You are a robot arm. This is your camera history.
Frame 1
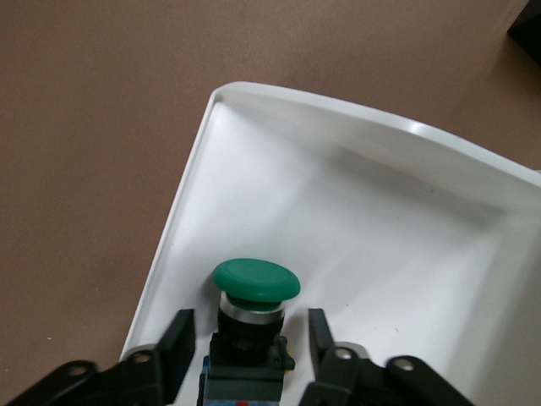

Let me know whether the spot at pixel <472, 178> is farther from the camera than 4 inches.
Yes
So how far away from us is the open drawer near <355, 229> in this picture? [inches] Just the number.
6.6
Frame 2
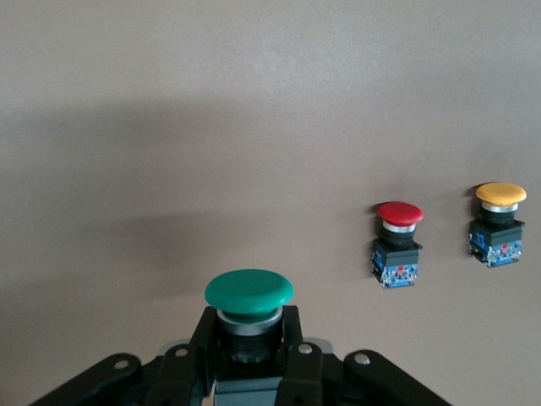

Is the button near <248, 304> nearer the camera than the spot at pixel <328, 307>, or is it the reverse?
button near <248, 304>
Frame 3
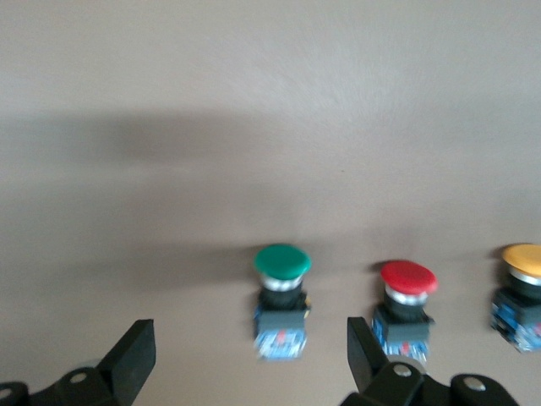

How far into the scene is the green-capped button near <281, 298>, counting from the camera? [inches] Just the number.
8.7
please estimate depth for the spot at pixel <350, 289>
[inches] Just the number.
10.0
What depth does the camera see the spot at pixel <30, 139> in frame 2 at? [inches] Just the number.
10.0
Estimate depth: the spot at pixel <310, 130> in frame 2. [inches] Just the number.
11.0
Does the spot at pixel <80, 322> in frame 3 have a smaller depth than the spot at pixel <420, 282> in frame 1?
No
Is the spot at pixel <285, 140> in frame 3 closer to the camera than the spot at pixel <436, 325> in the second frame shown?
Yes
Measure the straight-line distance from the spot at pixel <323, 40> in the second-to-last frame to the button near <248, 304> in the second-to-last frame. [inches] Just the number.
8.6
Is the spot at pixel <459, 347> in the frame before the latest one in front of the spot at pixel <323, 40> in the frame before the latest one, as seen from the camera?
No
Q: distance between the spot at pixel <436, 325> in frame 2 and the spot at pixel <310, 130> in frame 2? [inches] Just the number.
10.6
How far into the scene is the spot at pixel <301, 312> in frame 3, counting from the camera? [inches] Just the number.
8.8
